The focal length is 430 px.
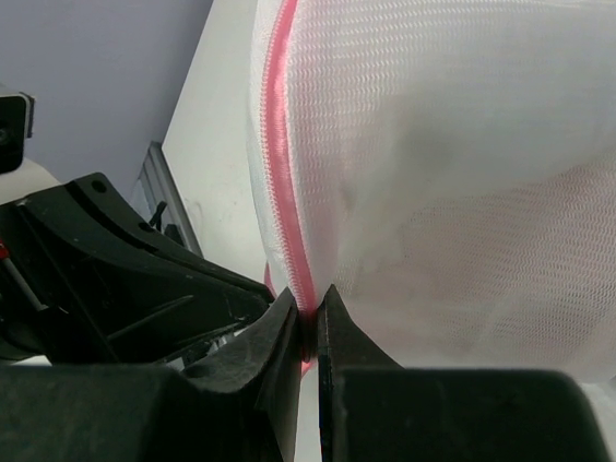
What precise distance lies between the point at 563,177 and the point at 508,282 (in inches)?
1.95

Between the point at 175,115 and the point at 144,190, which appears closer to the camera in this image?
the point at 175,115

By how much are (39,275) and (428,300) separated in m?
0.178

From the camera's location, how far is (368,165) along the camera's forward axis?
14.8 centimetres

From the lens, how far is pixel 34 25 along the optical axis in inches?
21.88

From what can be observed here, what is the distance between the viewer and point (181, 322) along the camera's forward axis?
0.213 metres

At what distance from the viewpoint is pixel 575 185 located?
172 millimetres

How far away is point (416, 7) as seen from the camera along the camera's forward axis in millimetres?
133

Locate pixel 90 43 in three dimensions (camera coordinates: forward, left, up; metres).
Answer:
(0.593, 0.294, 0.254)

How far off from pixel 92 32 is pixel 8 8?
89mm

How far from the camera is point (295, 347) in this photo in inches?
3.69

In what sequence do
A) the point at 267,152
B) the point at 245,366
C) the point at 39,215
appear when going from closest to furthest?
the point at 245,366 < the point at 267,152 < the point at 39,215

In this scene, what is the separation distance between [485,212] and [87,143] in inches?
25.81

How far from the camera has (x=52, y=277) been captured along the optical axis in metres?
0.204

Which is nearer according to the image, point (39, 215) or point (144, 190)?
point (39, 215)

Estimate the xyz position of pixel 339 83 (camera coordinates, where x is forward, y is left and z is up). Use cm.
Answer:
(12.5, -0.9, 4.3)

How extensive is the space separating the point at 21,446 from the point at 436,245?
173mm

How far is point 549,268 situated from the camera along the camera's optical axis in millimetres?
178

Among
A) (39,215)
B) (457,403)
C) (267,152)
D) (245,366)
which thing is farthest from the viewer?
(39,215)

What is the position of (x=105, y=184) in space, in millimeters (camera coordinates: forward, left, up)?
(236, 109, 25)

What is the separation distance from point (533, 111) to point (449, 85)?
0.041 meters

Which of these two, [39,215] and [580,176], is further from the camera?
[39,215]

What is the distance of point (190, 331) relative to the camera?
0.700 feet
